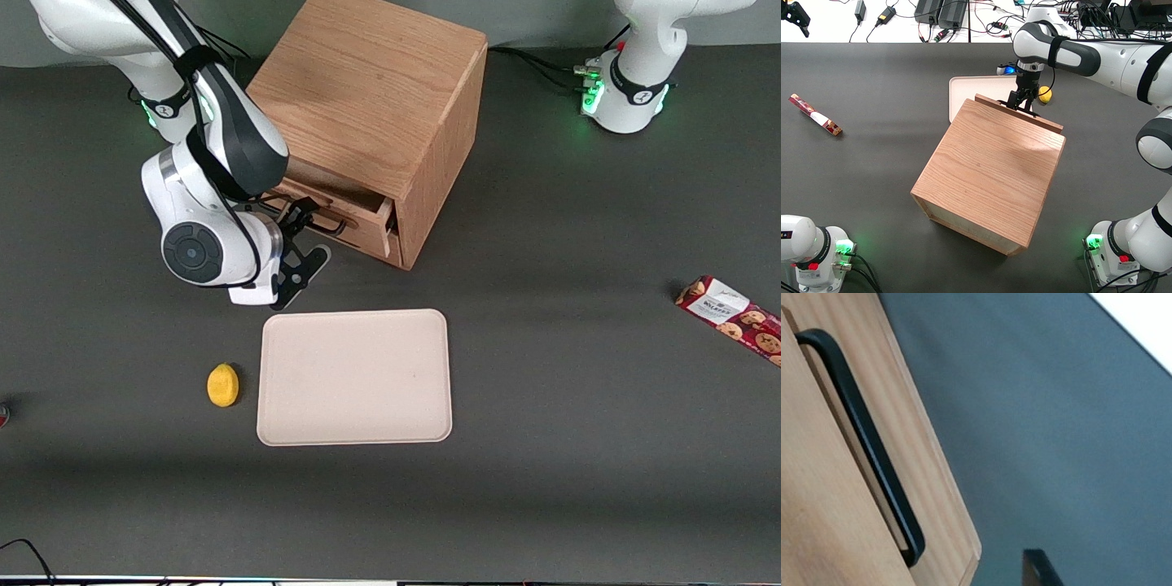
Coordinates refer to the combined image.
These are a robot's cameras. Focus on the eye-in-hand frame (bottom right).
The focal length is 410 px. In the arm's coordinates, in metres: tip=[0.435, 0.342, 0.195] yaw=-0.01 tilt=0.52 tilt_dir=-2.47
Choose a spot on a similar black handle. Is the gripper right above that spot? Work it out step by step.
Similar black handle: pixel (867, 446)
Going straight down, the gripper lands at: (1018, 376)
Error right in the image ≈ -0.060 m
Error up in the image ≈ -0.007 m
Image right, in the arm's axes = (cos(yaw), sin(yaw)) = (cos(-0.01), sin(-0.01)) = (1.000, -0.010)
Image up, in the arm's axes = (-sin(yaw), cos(yaw)) = (0.010, 1.000)
Move = error right × image right + error up × image up = -0.060 × (1.000, -0.010) + (-0.007) × (0.010, 1.000) = (-0.060, -0.006) m
Goal = tip + move = (0.435, 0.342) + (-0.060, -0.006) = (0.375, 0.336) m
Length of the move = √((-0.060)² + (-0.006)²) = 0.060 m
Lined up (within 0.02 m)? 0.060 ≥ 0.02, so no
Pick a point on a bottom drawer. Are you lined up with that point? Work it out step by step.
Bottom drawer: pixel (886, 404)
Going straight down, the gripper lands at: (1018, 376)
Error right in the image ≈ -0.090 m
Error up in the image ≈ -0.017 m
Image right, in the arm's axes = (cos(yaw), sin(yaw)) = (cos(-0.01), sin(-0.01)) = (1.000, -0.010)
Image up, in the arm's axes = (-sin(yaw), cos(yaw)) = (0.010, 1.000)
Move = error right × image right + error up × image up = -0.090 × (1.000, -0.010) + (-0.017) × (0.010, 1.000) = (-0.090, -0.016) m
Goal = tip + move = (0.435, 0.342) + (-0.090, -0.016) = (0.345, 0.326) m
Length of the move = √((-0.090)² + (-0.016)²) = 0.091 m
Lined up (within 0.02 m)? 0.091 ≥ 0.02, so no
